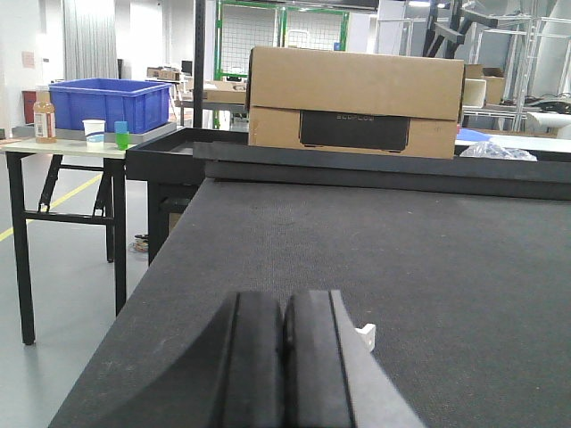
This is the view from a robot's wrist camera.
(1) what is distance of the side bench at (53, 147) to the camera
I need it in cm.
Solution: I'd say 143cm.
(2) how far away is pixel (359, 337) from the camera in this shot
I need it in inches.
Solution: That's 4in.
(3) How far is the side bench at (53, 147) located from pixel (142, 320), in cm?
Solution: About 118cm, straight-line.
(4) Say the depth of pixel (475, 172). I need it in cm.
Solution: Depth: 100cm.
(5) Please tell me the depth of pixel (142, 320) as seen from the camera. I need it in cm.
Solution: That's 44cm.
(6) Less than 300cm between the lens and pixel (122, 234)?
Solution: Yes.
